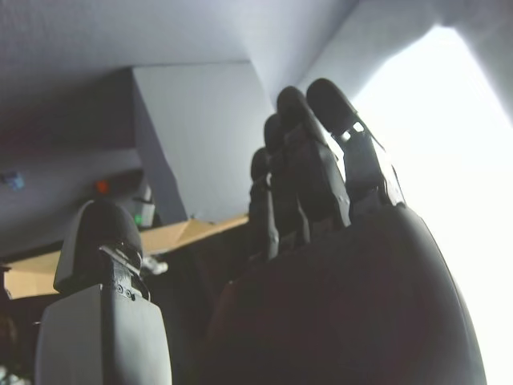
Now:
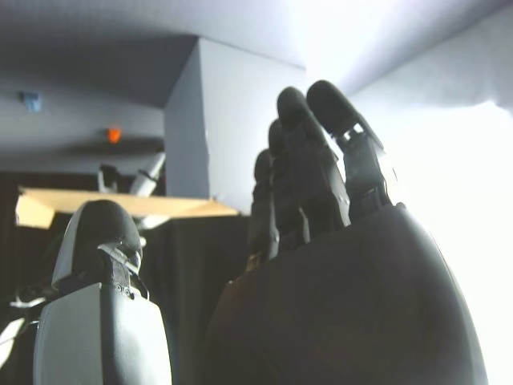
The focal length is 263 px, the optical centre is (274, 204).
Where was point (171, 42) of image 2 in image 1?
[108, 81]
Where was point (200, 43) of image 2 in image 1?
[135, 73]
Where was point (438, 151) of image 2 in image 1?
[407, 97]
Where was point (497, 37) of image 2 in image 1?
out of view
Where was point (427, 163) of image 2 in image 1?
[400, 113]
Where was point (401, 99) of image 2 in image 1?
[356, 58]
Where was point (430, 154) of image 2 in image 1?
[400, 103]
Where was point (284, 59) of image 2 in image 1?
[224, 60]
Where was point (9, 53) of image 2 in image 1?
out of view
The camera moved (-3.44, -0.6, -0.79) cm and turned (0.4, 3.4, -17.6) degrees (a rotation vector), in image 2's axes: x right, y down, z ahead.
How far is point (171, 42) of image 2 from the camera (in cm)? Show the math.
Match in image 1: (108, 81)
Lens distortion: small
Without the rotation = (108, 81) rotated by (-0.4, -3.4, 17.6) degrees = (133, 31)
Shift in x = 133 - 171 = -38 px
Pixels from centre = 133 - 274 = -141 px
Depth = (focal length * move right - pixels from centre * move ahead) / shift = (263 * (-3.44) - (-141) * (-0.79)) / (-38) = (-904.72 - 111.39) / (-38) = -1016.11 / (-38) = 26.7 cm
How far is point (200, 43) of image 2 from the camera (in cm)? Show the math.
Match in image 1: (135, 73)
Lens distortion: small
Without the rotation = (135, 73) rotated by (-0.4, -3.4, 17.6) degrees = (163, 32)
Shift in x = 163 - 200 = -37 px
Pixels from centre = 163 - 274 = -111 px
Depth = (focal length * move right - pixels from centre * move ahead) / shift = (263 * (-3.44) - (-111) * (-0.79)) / (-37) = (-904.72 - 87.69) / (-37) = -992.41 / (-37) = 26.8 cm
